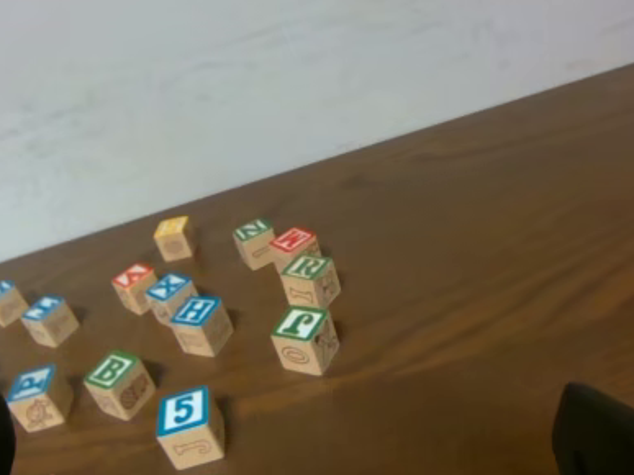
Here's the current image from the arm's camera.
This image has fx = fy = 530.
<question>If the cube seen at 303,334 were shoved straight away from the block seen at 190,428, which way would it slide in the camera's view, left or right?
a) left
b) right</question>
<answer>b) right</answer>
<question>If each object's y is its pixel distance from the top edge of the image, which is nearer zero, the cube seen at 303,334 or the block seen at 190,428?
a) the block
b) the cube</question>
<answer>b) the cube</answer>
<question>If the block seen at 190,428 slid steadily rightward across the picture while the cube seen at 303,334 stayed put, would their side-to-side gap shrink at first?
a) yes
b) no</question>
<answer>a) yes</answer>
